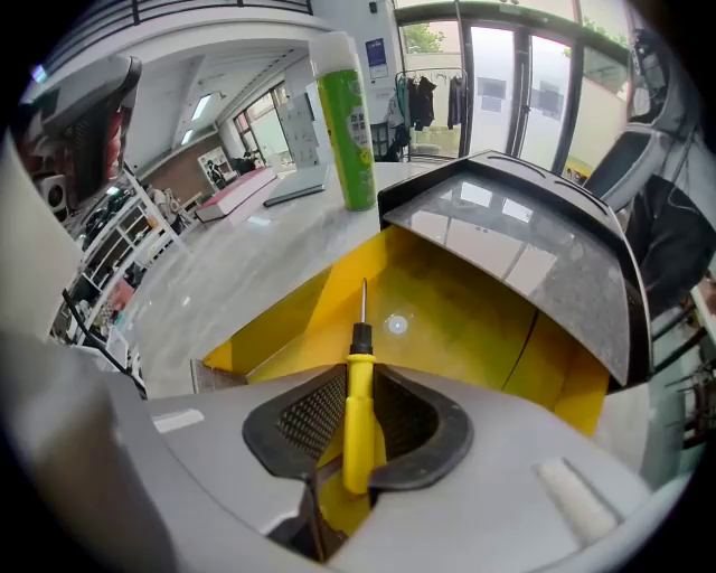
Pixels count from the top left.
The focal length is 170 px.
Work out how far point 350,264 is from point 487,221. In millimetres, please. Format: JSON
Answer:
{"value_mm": 112}
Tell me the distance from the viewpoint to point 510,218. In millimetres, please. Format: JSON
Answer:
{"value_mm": 106}
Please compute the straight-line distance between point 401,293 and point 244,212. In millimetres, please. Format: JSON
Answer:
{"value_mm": 456}
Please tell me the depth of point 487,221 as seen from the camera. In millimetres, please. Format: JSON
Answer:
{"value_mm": 107}
